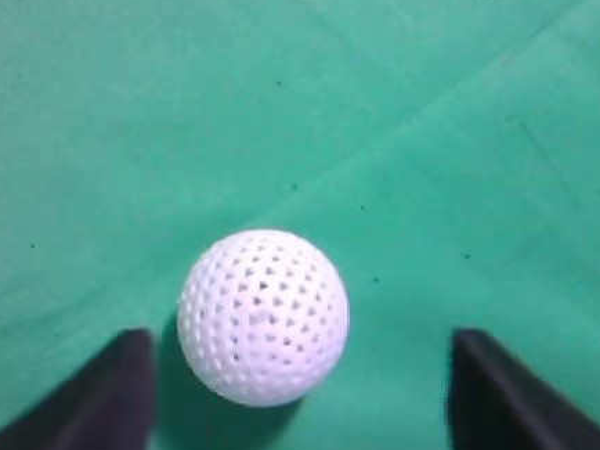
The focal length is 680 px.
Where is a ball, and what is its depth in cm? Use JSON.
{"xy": [261, 305], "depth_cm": 14.1}
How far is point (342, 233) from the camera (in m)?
0.182
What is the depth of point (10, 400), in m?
0.174
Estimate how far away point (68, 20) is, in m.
0.177
